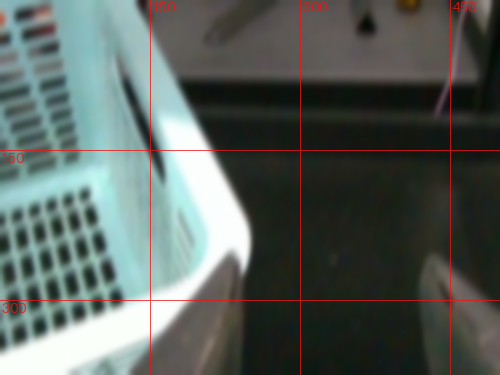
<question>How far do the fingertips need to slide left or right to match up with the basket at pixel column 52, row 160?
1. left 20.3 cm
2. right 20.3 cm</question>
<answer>1</answer>
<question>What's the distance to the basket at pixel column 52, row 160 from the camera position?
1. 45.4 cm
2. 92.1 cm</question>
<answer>1</answer>
